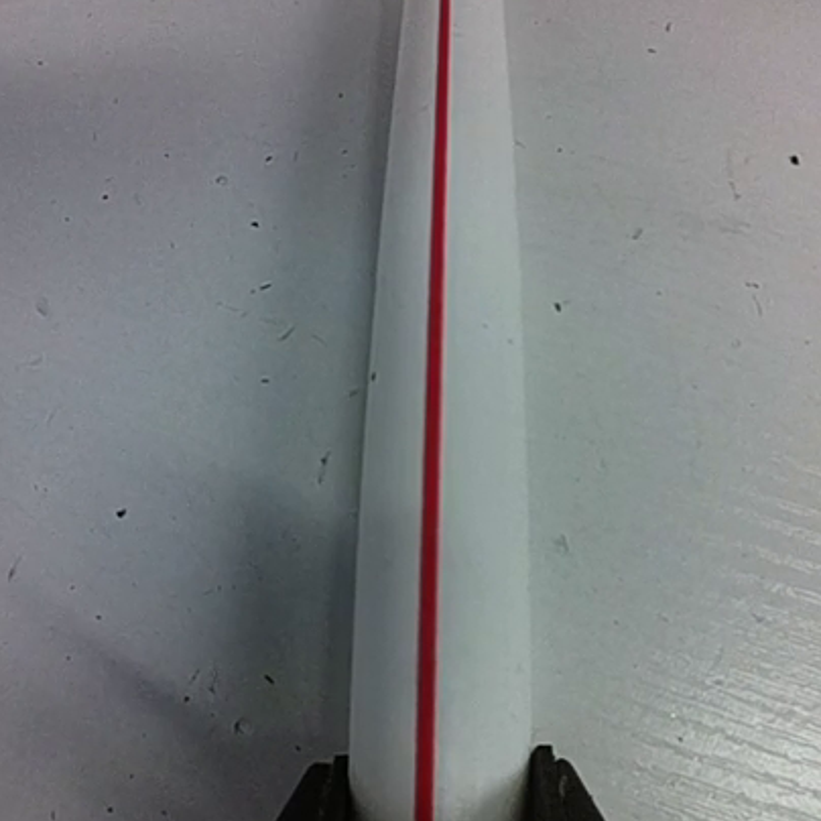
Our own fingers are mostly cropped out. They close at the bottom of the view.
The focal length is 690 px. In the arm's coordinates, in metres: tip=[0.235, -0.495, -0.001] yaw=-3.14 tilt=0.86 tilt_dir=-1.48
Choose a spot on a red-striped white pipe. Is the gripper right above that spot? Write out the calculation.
Red-striped white pipe: pixel (444, 616)
Where the gripper would land: (448, 786)
Gap right in the picture ≈ 0.000 m
Gap up in the picture ≈ 0.025 m
Picture right, in the arm's axes = (cos(yaw), sin(yaw)) = (cos(-3.14), sin(-3.14)) = (-1.000, -0.002)
Picture up, in the arm's axes = (-sin(yaw), cos(yaw)) = (0.002, -1.000)
Move = gap right · picture right + gap up · picture up = 0.000 · (-1.000, -0.002) + 0.025 · (0.002, -1.000) = (0.000, -0.025) m
New position = tip + move = (0.235, -0.495) + (0.000, -0.025) = (0.235, -0.520) m
Distance to move = √(0.000² + (-0.025)²) = 0.025 m
Lined up (within 0.02 m)? 0.025 ≥ 0.02, so no
